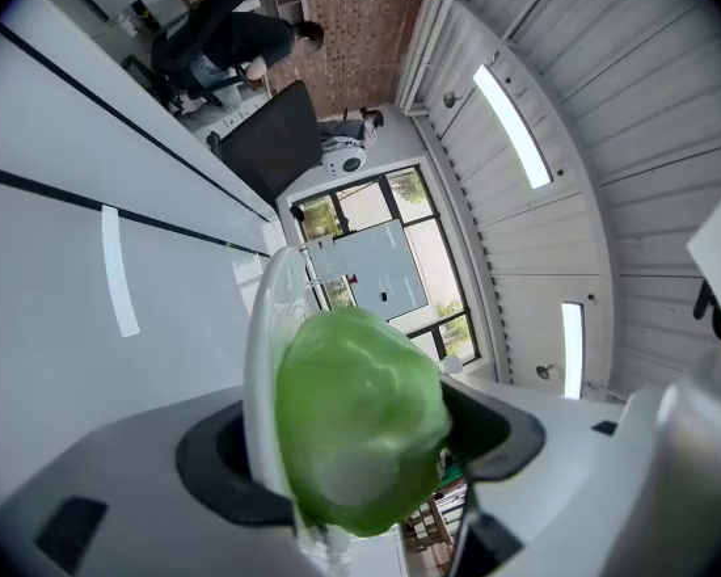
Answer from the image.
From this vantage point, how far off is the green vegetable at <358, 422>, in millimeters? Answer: 76
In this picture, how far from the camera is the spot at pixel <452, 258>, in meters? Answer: 3.01
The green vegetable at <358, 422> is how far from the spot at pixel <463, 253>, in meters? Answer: 3.13
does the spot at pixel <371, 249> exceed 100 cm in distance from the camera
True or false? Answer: true
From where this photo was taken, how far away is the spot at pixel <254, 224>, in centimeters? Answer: 28
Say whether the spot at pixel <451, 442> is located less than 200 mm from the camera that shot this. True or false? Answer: true
